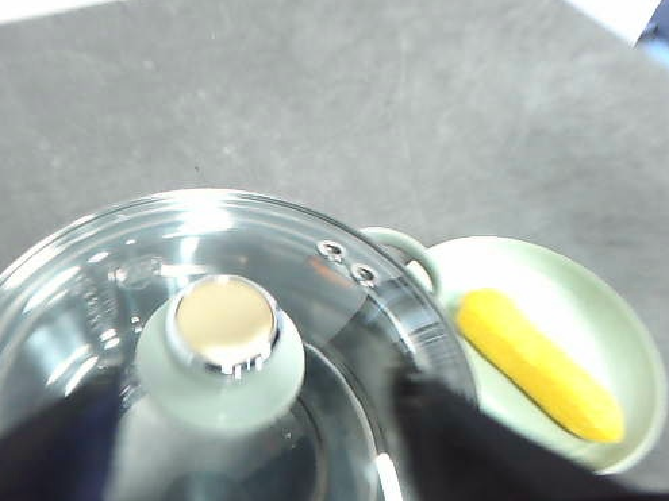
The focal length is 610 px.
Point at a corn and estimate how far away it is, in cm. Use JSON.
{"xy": [489, 322], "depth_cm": 43.5}
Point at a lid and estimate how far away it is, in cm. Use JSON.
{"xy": [253, 326], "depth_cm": 23.3}
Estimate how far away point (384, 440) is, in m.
0.340
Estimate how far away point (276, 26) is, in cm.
72.0
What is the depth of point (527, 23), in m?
0.779
